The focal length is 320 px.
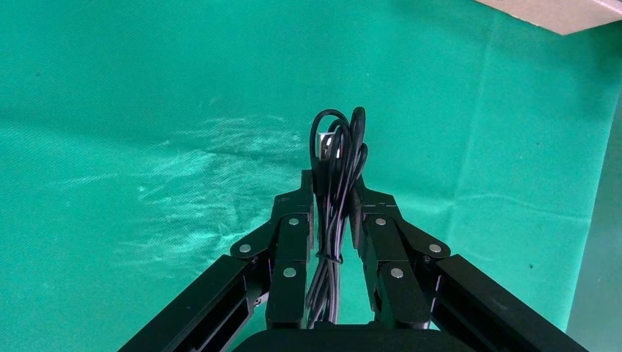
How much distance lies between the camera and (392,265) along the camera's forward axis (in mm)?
89

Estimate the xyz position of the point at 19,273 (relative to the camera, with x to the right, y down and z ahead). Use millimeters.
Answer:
(-186, 60, 201)

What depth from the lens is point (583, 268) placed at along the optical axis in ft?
0.98

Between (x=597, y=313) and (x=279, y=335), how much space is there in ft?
1.27

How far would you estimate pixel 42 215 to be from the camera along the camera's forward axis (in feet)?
0.66

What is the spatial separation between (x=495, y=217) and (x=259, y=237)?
242 mm

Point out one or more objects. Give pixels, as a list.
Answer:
- box [557, 15]

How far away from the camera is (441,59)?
0.810ft

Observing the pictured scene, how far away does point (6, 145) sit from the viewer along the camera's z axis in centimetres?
19.3

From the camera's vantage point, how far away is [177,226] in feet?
0.72

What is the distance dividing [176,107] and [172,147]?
0.03m

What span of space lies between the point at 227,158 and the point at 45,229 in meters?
0.12

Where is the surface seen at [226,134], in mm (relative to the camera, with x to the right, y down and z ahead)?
(-59, -31, 219)

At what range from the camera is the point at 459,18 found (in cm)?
24.7

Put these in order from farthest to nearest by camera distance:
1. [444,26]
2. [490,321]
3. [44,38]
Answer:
[444,26] → [44,38] → [490,321]

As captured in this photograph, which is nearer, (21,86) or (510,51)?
(21,86)

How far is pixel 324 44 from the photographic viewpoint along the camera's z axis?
0.23m
